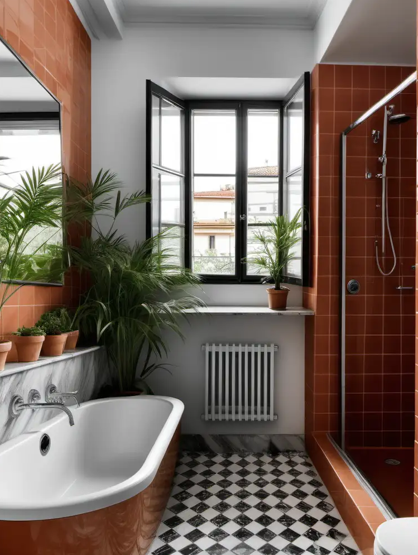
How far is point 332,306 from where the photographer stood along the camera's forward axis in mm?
2761

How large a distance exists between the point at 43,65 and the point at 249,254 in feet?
5.76

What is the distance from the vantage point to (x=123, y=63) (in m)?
3.02

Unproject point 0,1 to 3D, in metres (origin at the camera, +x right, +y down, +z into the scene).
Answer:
(-0.85, -1.13, 1.83)

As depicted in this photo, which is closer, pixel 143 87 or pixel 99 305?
pixel 99 305

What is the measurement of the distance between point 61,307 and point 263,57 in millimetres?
2120

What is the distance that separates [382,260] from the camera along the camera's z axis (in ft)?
8.88

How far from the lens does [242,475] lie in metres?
2.57

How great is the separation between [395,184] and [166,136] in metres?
1.58

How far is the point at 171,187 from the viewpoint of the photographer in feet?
10.2

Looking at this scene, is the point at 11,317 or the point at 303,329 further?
the point at 303,329

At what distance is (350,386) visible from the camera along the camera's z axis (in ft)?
8.86

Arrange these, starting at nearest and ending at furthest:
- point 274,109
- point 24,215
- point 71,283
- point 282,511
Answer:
1. point 24,215
2. point 282,511
3. point 71,283
4. point 274,109

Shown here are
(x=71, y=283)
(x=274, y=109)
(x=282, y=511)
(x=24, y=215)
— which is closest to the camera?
(x=24, y=215)

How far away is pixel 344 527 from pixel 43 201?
1981 mm

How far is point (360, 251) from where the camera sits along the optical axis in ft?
8.88

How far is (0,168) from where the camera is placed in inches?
70.1

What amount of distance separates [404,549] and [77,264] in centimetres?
212

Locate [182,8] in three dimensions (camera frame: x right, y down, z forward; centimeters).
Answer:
(-17, -175, 286)

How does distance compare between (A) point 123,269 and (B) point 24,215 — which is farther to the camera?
(A) point 123,269

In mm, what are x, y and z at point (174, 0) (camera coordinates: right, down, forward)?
(-214, -1758, 2797)

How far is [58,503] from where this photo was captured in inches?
49.7

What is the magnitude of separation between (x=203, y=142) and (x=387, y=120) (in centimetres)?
132
